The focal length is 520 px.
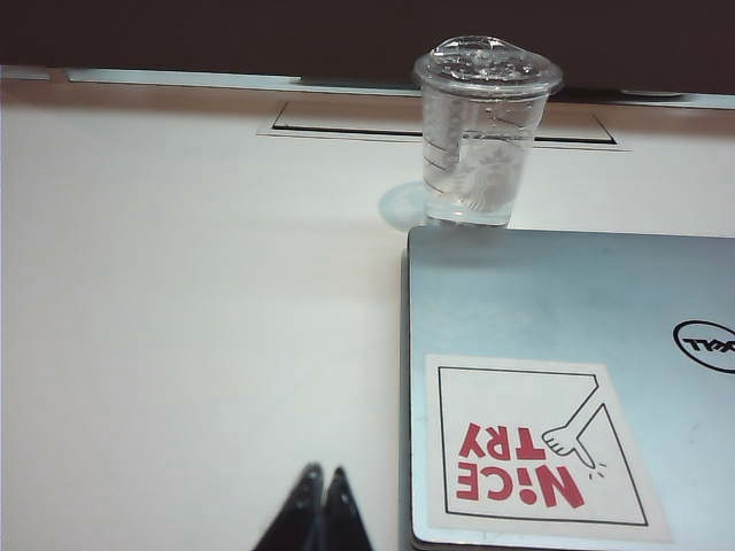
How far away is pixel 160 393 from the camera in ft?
0.897

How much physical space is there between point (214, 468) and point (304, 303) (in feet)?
0.410

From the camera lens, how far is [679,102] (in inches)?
27.05

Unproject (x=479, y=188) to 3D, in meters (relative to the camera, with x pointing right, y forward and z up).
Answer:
(0.074, 0.376, 0.064)

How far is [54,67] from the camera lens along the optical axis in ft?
2.298

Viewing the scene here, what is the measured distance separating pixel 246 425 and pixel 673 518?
0.189 metres

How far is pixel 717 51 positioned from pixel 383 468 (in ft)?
2.181

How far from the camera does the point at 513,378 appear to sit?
26.4cm

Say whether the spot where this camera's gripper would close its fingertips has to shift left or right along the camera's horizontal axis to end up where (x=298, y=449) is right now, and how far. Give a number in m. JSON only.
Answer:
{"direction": "left", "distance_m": 0.028}

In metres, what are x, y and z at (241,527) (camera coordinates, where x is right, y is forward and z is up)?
(-0.056, 0.215, -0.103)

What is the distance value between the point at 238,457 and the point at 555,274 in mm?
221

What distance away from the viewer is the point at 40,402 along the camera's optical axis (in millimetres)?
267

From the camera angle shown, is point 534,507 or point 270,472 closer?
point 534,507

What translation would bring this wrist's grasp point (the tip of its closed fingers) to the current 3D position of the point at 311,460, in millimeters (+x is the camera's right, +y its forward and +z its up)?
(-21, 146, -47)

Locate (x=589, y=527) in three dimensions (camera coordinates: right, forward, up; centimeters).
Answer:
(8.1, 20.0, -9.6)

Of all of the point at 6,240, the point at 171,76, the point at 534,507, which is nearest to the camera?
the point at 534,507

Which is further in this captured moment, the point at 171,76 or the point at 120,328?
the point at 171,76

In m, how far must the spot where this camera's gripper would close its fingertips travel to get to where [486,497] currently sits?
0.136

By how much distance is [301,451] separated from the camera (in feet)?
0.805

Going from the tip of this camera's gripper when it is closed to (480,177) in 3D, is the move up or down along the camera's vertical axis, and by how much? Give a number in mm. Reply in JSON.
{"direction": "up", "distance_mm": 109}

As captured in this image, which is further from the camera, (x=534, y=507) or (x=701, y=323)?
(x=701, y=323)

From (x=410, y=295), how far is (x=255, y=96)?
476 mm

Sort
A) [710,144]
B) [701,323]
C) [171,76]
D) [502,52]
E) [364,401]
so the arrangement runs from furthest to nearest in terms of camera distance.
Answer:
[171,76] > [710,144] > [502,52] > [701,323] > [364,401]

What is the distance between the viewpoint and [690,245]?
370mm

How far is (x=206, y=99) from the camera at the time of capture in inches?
26.68

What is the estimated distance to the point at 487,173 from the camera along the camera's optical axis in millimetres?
367

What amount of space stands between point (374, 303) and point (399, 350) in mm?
46
